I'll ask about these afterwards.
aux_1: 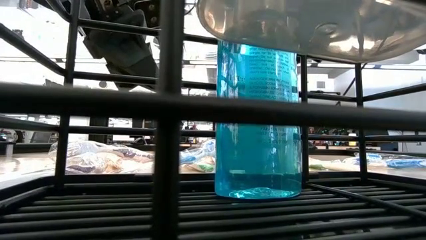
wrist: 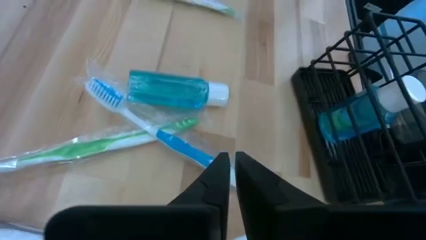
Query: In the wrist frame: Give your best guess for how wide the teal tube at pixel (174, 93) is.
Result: 0.030 meters.
